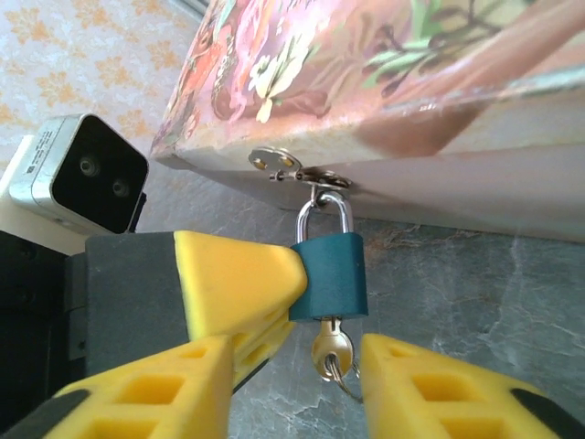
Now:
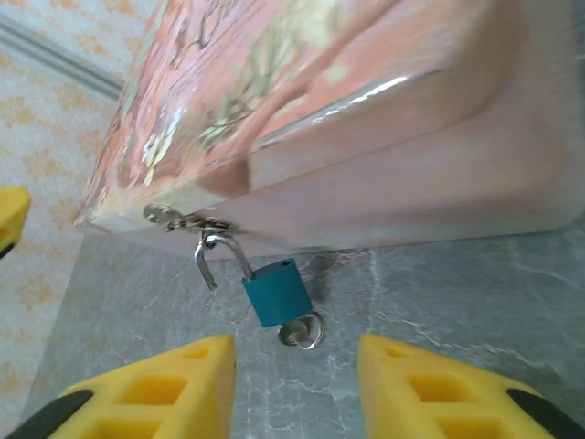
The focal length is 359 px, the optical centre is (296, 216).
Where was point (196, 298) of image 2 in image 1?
[268, 237]
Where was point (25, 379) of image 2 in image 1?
hidden
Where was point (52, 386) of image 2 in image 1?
hidden
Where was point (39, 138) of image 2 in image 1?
[112, 43]
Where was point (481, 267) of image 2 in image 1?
out of view
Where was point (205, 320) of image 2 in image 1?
hidden
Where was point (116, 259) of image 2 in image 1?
[181, 179]
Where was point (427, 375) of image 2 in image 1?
on the gripper
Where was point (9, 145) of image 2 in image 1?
[84, 48]
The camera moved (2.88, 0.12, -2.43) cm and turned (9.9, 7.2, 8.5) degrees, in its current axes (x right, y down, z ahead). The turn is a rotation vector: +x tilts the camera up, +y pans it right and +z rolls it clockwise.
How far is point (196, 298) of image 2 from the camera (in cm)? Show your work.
In image 1: (268, 237)
Lens distortion: small
With the camera's turn undone = (268, 237) rotated by (-9.9, -7.2, -8.5) degrees = (229, 309)
Shift in x = 229 - 196 = 33 px
Pixels from centre = 229 - 296 = -67 px
Depth = (focal length × move right - pixels from centre × move ahead) / shift = (359 × 2.88 - (-67) × (-2.43)) / 33 = (1033.92 - 162.81) / 33 = 871.11 / 33 = 26.4 cm
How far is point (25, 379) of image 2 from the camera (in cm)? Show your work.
In image 1: hidden, so can't triangulate
Depth ≈ 57.1 cm
